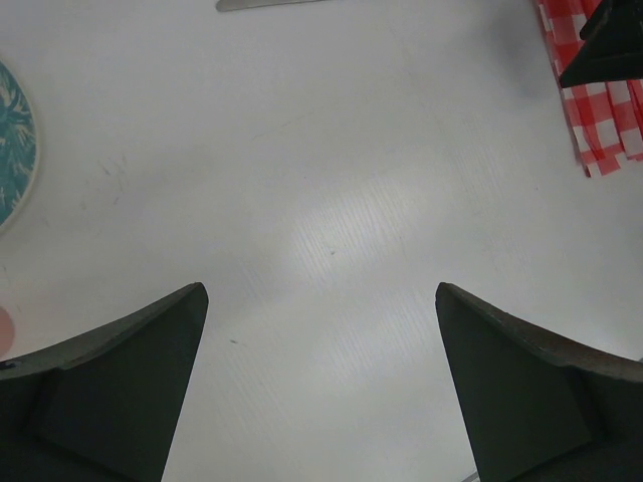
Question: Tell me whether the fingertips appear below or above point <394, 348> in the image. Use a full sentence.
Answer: In the image, the fingertips are above point <394, 348>.

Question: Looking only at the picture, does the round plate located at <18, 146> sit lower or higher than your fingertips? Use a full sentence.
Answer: In the picture, the round plate located at <18, 146> appears higher than the fingertips.

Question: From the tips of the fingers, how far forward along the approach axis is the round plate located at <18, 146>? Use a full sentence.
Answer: Ignoring sideways offset, the round plate located at <18, 146> is ahead of the fingertips along the tool axis by 209mm.

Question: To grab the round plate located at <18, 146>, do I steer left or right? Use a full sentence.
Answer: Relative to the end effector, the round plate located at <18, 146> falls on the left.

